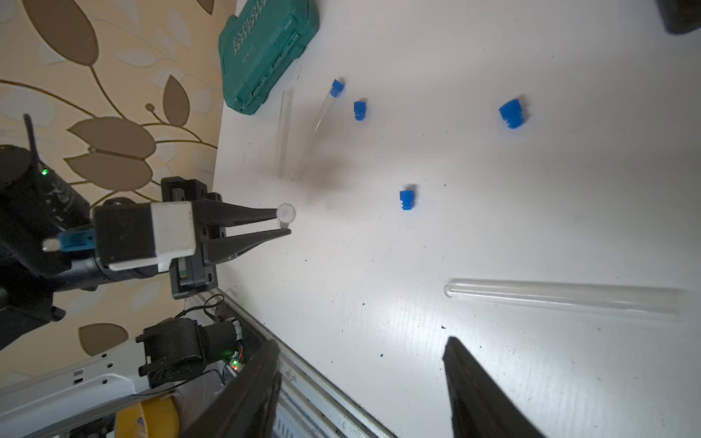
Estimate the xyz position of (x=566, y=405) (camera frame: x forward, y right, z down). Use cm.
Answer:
(19.1, 16.4, 13.9)

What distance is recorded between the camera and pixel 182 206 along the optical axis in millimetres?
174

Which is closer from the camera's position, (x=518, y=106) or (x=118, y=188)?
(x=518, y=106)

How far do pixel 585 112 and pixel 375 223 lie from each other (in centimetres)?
21.5

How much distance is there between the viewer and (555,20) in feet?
0.704

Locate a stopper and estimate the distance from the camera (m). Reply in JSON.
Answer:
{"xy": [406, 198], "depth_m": 0.279}

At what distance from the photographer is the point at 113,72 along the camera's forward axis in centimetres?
52.6

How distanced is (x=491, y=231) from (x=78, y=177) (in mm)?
771

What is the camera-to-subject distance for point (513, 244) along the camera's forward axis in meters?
0.220

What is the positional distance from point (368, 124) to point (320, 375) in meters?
0.338

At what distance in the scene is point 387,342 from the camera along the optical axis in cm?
28.8

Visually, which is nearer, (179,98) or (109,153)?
(109,153)

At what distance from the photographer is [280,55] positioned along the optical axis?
1.400ft

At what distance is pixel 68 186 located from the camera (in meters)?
0.217

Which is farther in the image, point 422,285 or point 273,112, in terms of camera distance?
point 273,112

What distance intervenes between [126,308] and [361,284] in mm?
686

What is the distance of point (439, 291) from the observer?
0.839ft

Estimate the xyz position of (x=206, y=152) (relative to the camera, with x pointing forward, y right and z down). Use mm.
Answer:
(684, -419, -162)
